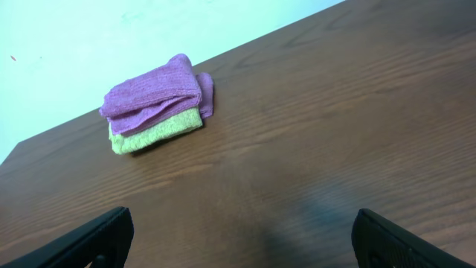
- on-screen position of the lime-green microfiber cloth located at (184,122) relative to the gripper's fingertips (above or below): above
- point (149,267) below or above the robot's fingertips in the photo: below
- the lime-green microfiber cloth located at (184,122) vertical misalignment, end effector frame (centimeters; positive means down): +7.7
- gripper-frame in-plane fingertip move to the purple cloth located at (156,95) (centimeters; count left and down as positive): [+12.3, +3.3]
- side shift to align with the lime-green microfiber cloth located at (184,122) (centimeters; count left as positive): +8.7
